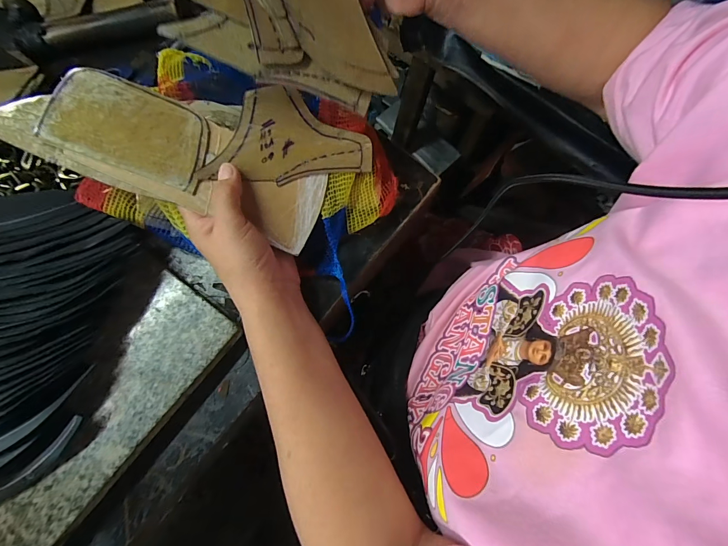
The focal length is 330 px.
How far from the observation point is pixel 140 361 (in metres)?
0.265

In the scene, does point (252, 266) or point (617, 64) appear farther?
point (617, 64)

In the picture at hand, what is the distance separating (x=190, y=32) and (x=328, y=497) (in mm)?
319

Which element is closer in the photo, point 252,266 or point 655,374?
point 655,374

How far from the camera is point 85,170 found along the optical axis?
24.6 centimetres

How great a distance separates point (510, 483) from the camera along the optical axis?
0.195 m

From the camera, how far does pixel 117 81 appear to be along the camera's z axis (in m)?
0.246

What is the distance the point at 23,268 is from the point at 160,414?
0.146m

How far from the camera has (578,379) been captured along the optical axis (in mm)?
201

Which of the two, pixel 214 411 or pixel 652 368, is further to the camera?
pixel 214 411

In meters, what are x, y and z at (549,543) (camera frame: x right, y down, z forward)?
(0.087, 0.127, 0.155)

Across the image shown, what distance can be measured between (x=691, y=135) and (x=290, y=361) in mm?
298

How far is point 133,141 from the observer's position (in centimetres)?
25.1

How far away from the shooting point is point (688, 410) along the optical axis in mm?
136

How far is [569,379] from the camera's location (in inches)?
8.11

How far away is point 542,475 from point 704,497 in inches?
2.83

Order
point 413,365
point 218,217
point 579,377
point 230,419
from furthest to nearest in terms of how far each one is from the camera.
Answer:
1. point 413,365
2. point 230,419
3. point 218,217
4. point 579,377

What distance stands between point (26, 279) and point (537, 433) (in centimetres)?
36.4

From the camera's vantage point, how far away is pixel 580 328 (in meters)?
0.216

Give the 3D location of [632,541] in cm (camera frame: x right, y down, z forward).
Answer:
(11.3, 11.3, 13.9)

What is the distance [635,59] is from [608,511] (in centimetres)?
32.1

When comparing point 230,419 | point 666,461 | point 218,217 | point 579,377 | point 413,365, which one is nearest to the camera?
point 666,461

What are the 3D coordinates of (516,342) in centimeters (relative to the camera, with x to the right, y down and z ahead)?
(12.3, 5.6, 26.5)
